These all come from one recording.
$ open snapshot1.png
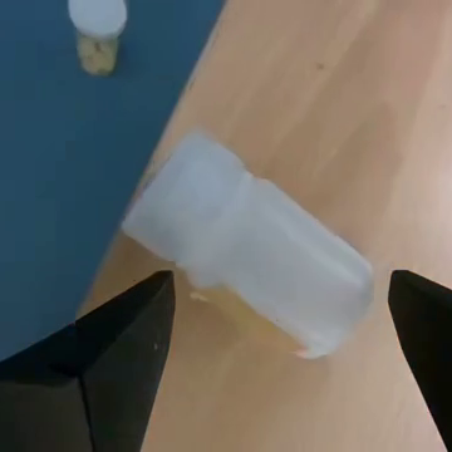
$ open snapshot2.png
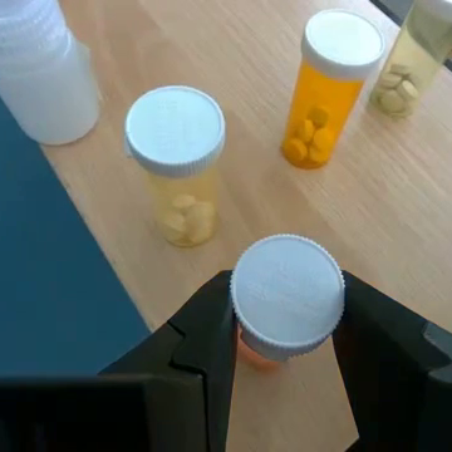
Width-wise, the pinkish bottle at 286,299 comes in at 2.5 cm.
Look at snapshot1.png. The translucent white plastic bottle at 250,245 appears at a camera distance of 10.4 cm.
